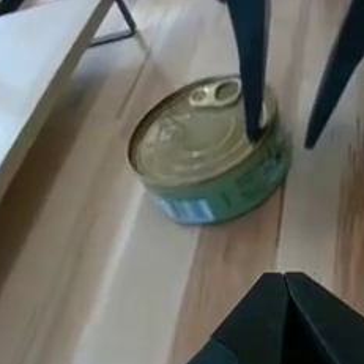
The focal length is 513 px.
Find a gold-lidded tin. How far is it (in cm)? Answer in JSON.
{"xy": [203, 155], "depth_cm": 25.5}
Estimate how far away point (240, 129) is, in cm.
25.8
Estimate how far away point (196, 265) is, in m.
0.252
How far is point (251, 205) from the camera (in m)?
0.261
